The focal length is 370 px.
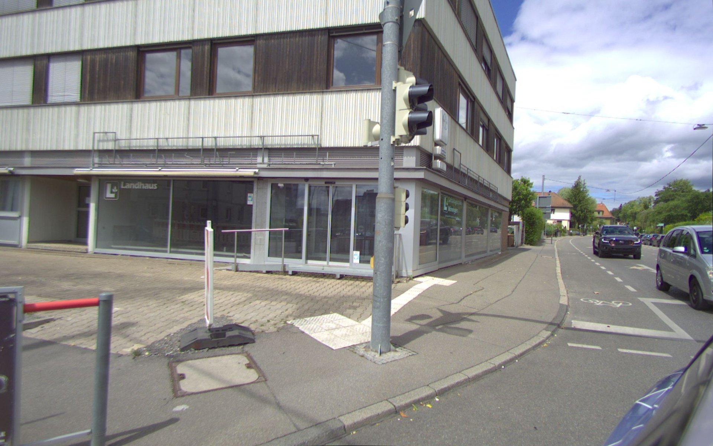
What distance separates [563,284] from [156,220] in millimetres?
13489

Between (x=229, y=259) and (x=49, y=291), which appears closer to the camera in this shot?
(x=49, y=291)

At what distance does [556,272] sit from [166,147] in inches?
502

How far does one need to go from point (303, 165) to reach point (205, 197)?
8879 millimetres

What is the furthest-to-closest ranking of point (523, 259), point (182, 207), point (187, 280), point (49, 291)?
point (523, 259)
point (182, 207)
point (187, 280)
point (49, 291)

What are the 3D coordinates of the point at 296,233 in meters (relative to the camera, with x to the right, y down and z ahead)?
(-1.45, 0.38, 9.70)

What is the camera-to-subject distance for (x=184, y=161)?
10.5m

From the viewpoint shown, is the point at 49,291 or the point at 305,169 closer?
the point at 49,291

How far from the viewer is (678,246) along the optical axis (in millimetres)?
7834

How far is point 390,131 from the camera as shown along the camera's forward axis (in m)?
4.18

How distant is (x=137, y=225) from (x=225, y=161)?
506cm

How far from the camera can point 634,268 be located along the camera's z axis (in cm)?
1372

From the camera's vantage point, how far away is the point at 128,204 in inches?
491

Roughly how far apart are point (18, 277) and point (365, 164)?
7.50m

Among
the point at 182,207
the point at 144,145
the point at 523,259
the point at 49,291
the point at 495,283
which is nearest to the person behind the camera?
the point at 49,291

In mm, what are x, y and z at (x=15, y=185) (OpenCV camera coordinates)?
(-11462, -1098, 12557)

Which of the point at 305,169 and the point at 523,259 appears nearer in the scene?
the point at 305,169

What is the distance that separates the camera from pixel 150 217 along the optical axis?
44.1 feet

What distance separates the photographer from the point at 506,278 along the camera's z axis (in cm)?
979

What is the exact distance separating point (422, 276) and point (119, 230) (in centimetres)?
993

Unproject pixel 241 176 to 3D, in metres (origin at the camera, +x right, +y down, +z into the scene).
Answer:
(-3.03, -1.10, 10.10)

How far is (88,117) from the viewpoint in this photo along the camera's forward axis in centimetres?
1134

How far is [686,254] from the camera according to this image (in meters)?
7.73
